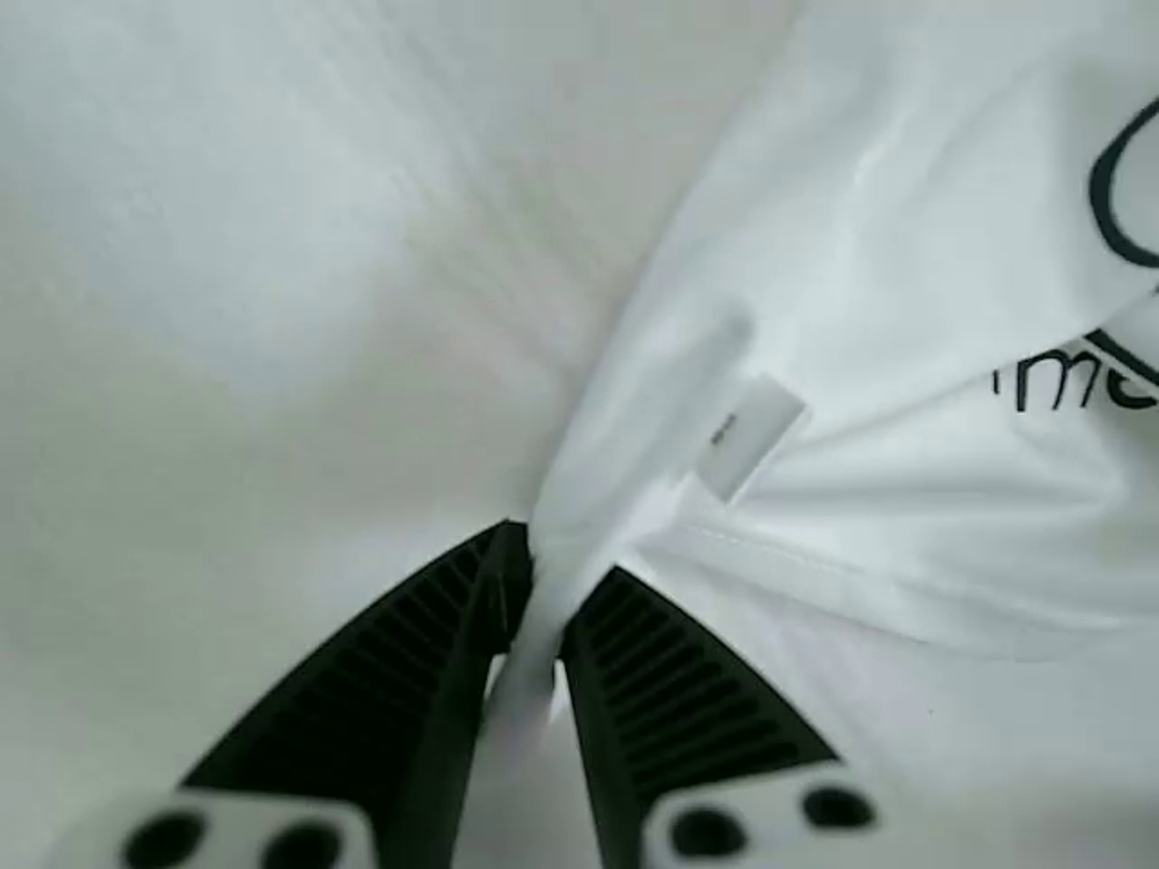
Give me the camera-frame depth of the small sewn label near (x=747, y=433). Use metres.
0.153 metres

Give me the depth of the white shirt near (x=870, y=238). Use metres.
0.151 metres

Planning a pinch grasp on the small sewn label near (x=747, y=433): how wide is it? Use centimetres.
1.0 centimetres

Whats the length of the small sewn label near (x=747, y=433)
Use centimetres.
2.3 centimetres

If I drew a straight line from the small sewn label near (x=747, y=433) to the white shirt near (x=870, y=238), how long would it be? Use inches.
1.6 inches

